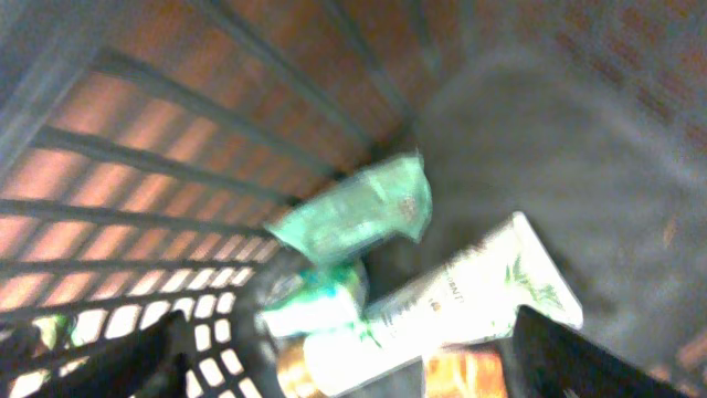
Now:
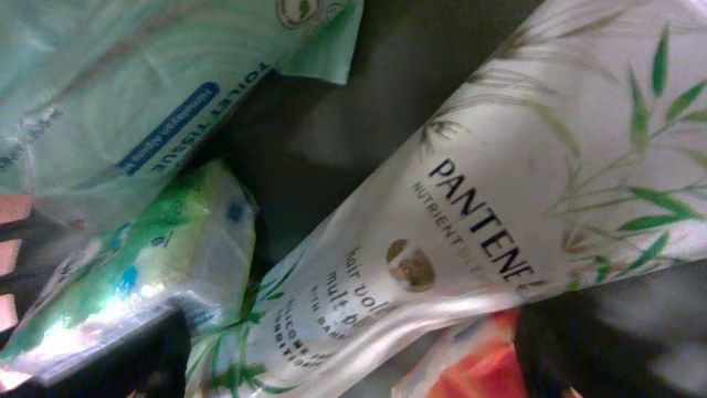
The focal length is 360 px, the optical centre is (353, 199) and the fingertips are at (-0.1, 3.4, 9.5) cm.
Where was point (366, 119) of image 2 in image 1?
[422, 257]
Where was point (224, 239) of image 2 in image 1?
[363, 288]
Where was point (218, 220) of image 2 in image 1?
[362, 280]
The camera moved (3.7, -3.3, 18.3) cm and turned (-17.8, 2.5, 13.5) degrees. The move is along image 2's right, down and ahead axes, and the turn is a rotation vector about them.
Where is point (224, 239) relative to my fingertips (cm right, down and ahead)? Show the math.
Match in image 1: (363, 288)
Lens distortion: small
With the camera's turn undone = (363, 288) rotated by (17.8, -2.5, -13.5) degrees = (354, 173)
Disparity in x = 354 − 224 = 130 px
Pixels from centre = 354 − 353 = 1 px
Depth = (focal length × move right − pixels from centre × move ahead) ÷ disparity = (360 × 3.7 − 1 × 18.3) ÷ 130 = (1332 − 18.3) ÷ 130 = 1313.7 ÷ 130 = 10.1 cm
Right of the camera = (x − centre x) × depth ÷ focal length = (224 − 353) × 10.1 ÷ 360 = -3.6 cm
Down from the camera = (y − centre y) × depth ÷ focal length = (239 − 199) × 10.1 ÷ 360 = 1.1 cm
From the fingertips = (right, down, depth) − fingertips = (-3.6, 1.1, 10.1) − (-0.1, 3.4, 9.5) = (-3.5, -2.3, 0.6) cm
Is that point where the fingertips would close? maybe
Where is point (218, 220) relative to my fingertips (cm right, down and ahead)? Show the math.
Match in image 1: (362, 280)
Lens distortion: small
With the camera's turn undone = (362, 280) rotated by (17.8, -2.5, -13.5) degrees = (352, 165)
Disparity in x = 352 − 218 = 134 px
Pixels from centre = 352 − 353 = -1 px
Depth = (focal length × move right − pixels from centre × move ahead) ÷ disparity = (360 × 3.7 − (-1) × 18.3) ÷ 134 = (1332 − (-18.3)) ÷ 134 = 1350.3 ÷ 134 = 10.1 cm
Right of the camera = (x − centre x) × depth ÷ focal length = (218 − 353) × 10.1 ÷ 360 = -3.8 cm
Down from the camera = (y − centre y) × depth ÷ focal length = (220 − 199) × 10.1 ÷ 360 = 0.6 cm
From the fingertips = (right, down, depth) − fingertips = (-3.8, 0.6, 10.1) − (-0.1, 3.4, 9.5) = (-3.7, -2.8, 0.6) cm
Is that point where the fingertips would close? no
